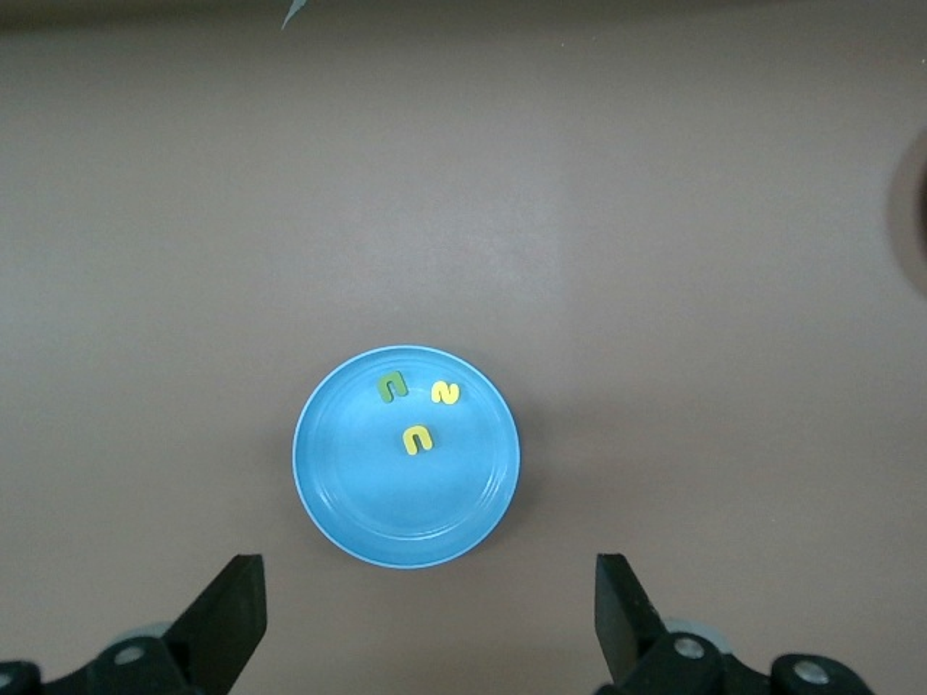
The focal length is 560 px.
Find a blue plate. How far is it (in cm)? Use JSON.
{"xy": [407, 466], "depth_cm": 51.1}
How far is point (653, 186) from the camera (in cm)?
50.6
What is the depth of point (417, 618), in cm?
52.4
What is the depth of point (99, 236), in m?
0.500
